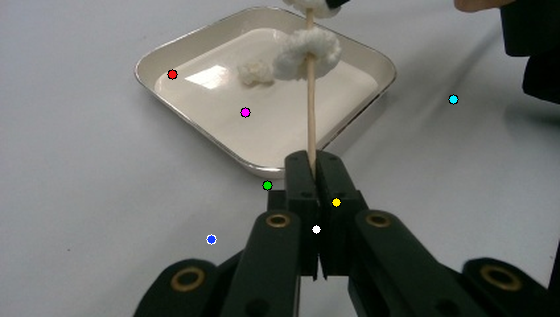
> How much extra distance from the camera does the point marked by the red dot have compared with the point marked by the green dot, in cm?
5.7
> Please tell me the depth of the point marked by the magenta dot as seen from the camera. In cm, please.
20.0
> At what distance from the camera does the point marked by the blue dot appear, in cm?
14.4
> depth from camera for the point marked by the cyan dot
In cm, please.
22.3
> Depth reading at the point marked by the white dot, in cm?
7.9
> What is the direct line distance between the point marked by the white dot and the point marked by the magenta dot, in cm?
13.6
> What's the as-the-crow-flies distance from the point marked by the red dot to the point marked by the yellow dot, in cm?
19.4
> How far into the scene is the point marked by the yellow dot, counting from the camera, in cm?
7.5
